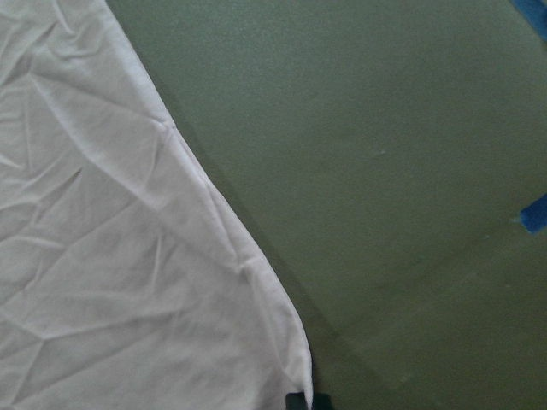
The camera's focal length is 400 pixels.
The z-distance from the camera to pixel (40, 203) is 18.1 centimetres.
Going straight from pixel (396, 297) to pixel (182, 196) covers 9.9 centimetres.
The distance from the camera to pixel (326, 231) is 16.5 centimetres.
